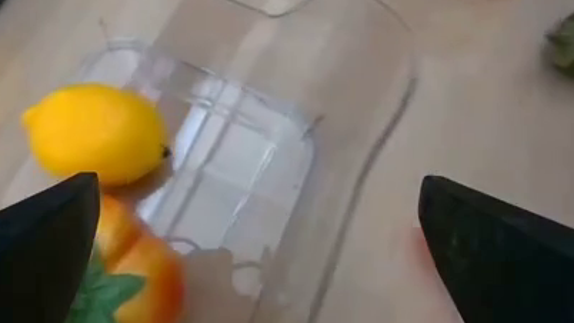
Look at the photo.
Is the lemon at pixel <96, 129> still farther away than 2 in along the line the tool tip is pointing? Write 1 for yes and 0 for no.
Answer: 1
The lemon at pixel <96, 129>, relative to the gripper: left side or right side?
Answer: Looks like left.
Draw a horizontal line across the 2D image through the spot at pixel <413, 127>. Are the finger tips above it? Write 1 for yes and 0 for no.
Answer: 0.
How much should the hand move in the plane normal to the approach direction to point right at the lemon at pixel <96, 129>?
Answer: It's 2.7 in left and 1.0 in down.
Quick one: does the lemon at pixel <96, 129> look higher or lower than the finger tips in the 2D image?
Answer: In the 2D image, the lemon at pixel <96, 129> appears higher than the finger tips.
